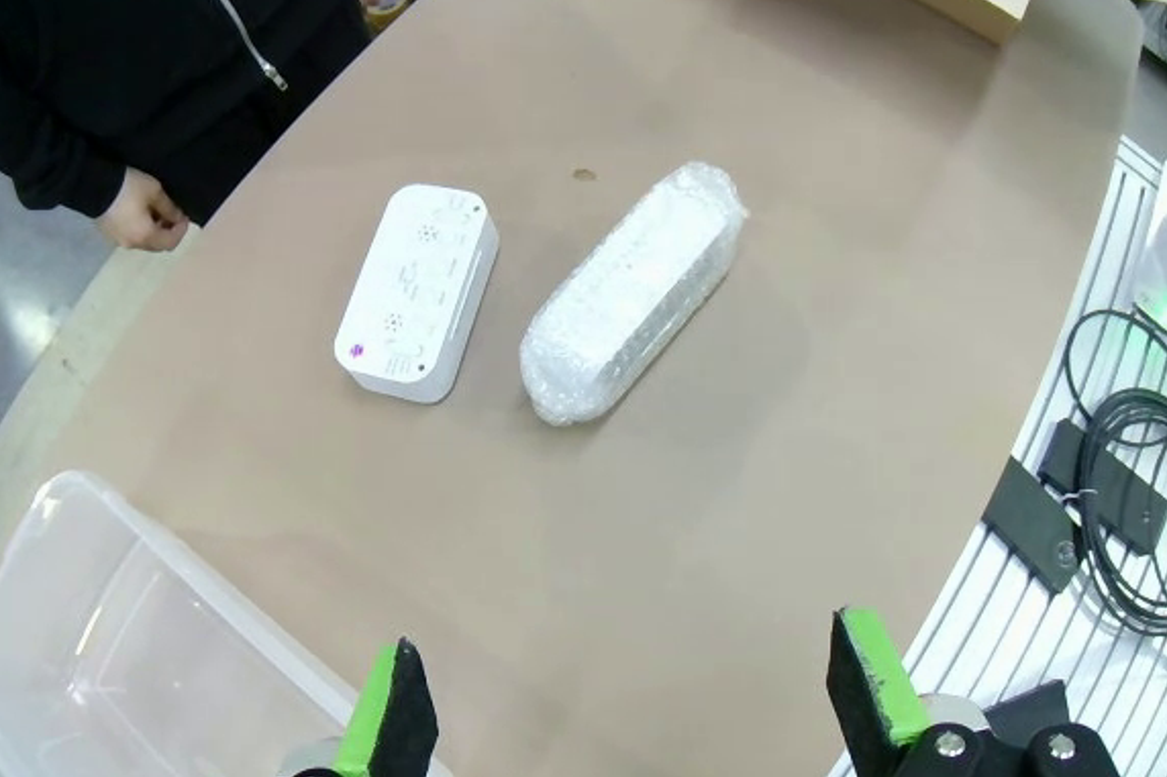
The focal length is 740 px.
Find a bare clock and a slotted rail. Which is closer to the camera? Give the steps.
Bare clock: at (417, 292), depth ≈ 44.5 cm
Slotted rail: at (1088, 674), depth ≈ 53.3 cm
Comparison: 44.5 < 53.3
Closer: bare clock
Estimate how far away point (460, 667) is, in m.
0.436
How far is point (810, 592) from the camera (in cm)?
43.3
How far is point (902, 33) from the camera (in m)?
0.529
